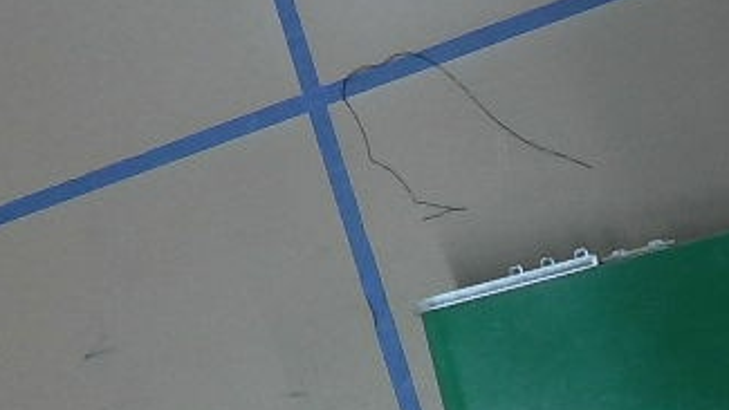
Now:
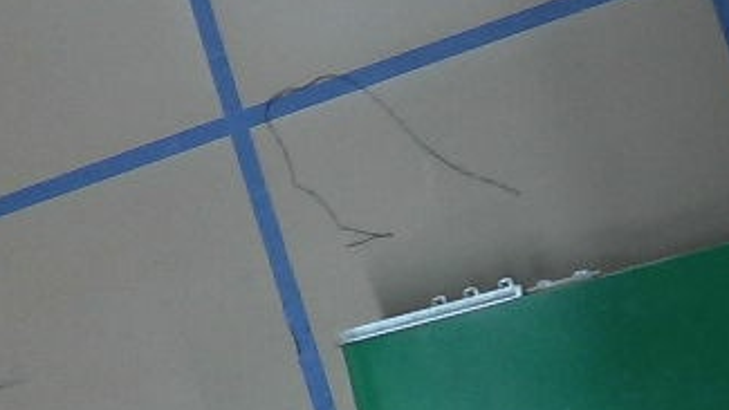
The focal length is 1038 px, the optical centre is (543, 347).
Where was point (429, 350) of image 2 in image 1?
[506, 318]
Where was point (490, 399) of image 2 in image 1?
[565, 366]
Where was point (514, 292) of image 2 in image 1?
[590, 261]
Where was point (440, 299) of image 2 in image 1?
[517, 268]
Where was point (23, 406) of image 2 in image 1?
[112, 376]
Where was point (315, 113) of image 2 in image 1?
[390, 90]
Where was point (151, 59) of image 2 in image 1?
[232, 39]
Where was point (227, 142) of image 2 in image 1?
[305, 119]
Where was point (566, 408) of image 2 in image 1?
[640, 375]
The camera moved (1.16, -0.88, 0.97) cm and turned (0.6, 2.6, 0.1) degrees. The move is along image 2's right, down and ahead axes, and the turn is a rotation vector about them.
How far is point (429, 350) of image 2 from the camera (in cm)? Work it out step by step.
Same point in image 1: (506, 318)
Lens distortion: small
Corrected for the turn = (506, 318) rotated by (-0.6, -2.6, -0.1) degrees = (459, 329)
Shift in x = 459 - 429 = 30 px
Pixels from centre = 459 - 543 = -84 px
Depth = (focal length · move right - pixels from centre · move ahead) / shift = (1038 · 1.16 - (-84) · 0.97) / 30 = (1204.08 - (-81.48)) / 30 = 1285.56 / 30 = 42.9 cm
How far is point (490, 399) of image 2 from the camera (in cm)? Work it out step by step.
Same point in image 1: (565, 366)
Lens distortion: small
Corrected for the turn = (565, 366) rotated by (-0.6, -2.6, -0.1) degrees = (518, 377)
Shift in x = 518 - 490 = 28 px
Pixels from centre = 518 - 543 = -25 px
Depth = (focal length · move right - pixels from centre · move ahead) / shift = (1038 · 1.16 - (-25) · 0.97) / 28 = (1204.08 - (-24.25)) / 28 = 1228.33 / 28 = 43.9 cm
